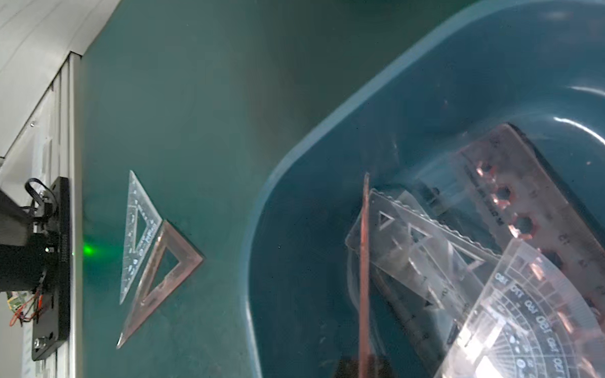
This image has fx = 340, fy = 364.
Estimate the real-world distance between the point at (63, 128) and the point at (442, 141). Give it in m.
It comes to 0.591 metres.
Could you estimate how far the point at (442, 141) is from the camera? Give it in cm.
It's 15.1 centimetres away.
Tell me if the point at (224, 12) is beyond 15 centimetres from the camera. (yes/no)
Yes.
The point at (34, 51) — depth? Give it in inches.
I'd estimate 22.2 inches.
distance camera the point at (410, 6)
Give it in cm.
The depth is 20.4 centimetres.
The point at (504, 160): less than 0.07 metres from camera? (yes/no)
No.
